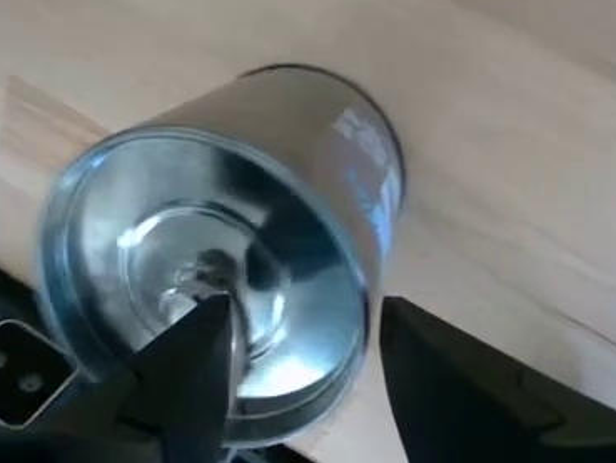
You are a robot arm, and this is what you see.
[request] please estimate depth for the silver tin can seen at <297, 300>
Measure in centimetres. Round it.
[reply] 11
